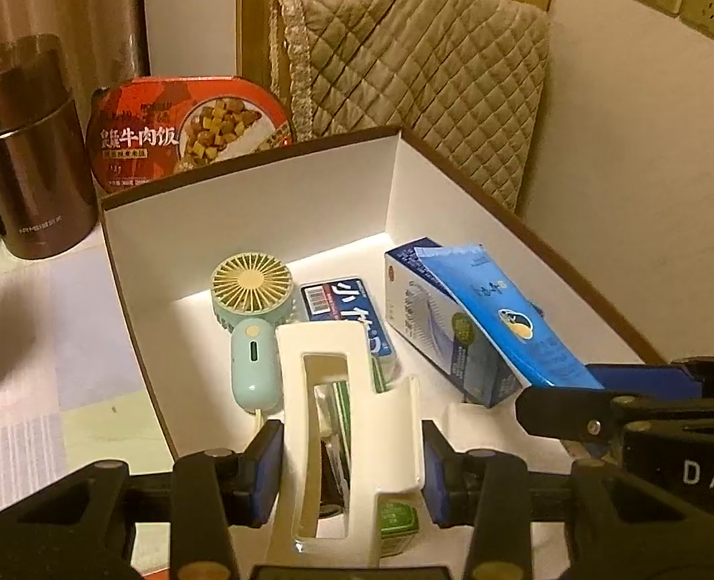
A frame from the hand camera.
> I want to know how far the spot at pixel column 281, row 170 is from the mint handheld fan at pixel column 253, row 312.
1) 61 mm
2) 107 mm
2)
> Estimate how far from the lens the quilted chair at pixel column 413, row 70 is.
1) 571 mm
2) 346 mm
1)
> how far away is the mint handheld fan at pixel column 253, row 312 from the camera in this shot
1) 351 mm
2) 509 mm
1)
